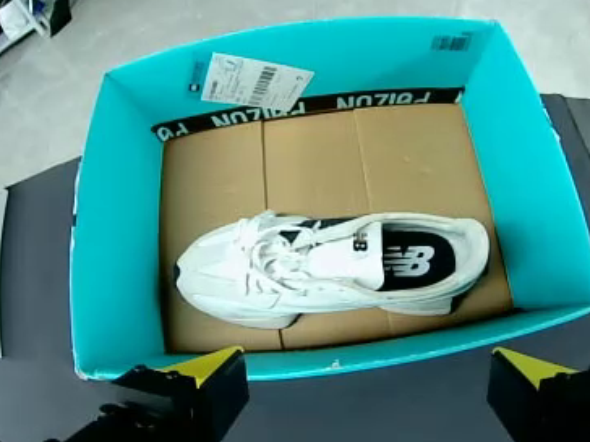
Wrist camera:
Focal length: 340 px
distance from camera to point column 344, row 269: 24.7 centimetres
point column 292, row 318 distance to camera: 31.1 centimetres
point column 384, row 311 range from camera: 32.5 centimetres
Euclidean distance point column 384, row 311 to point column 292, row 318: 9.4 centimetres
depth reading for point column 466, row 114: 37.0 centimetres
